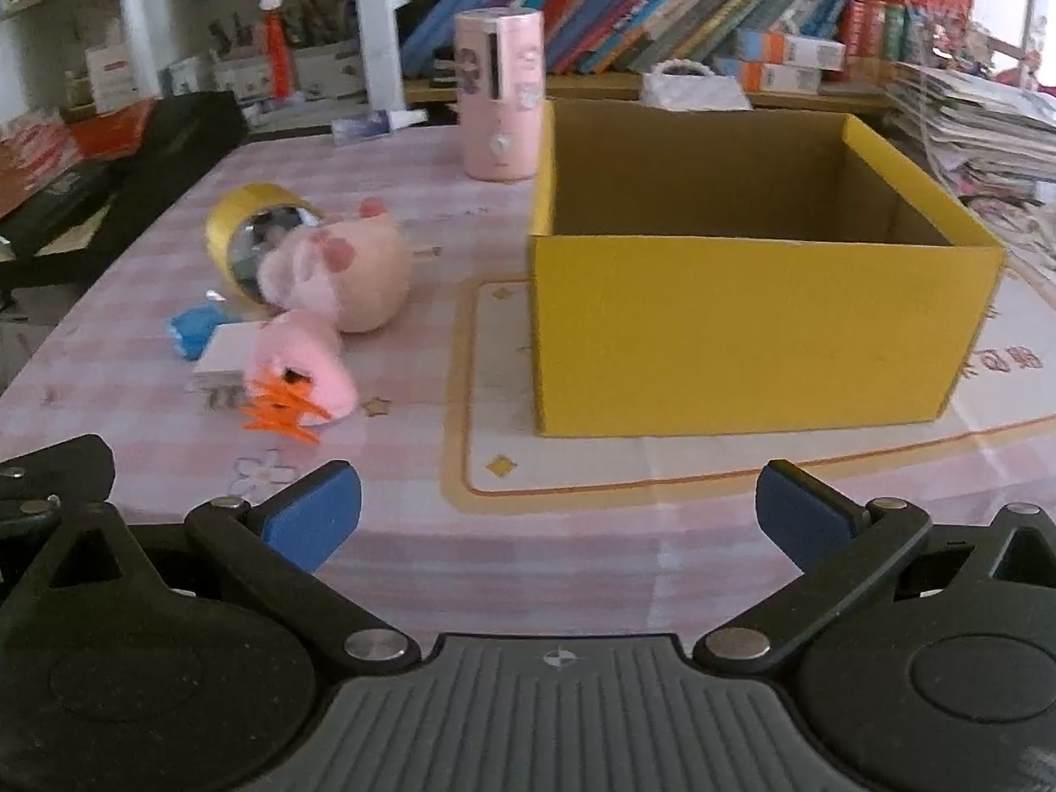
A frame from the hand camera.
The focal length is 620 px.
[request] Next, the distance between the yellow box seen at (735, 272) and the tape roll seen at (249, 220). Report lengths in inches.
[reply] That's roughly 12.0in.
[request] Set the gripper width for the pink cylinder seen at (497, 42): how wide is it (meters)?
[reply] About 0.083m across.
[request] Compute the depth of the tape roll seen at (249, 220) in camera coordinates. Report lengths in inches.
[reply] 14.5in or so.
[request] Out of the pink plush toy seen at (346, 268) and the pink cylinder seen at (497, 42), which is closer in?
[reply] The nearer one is the pink plush toy.
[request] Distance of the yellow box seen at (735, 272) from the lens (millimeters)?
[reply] It's roughly 257mm from the lens.
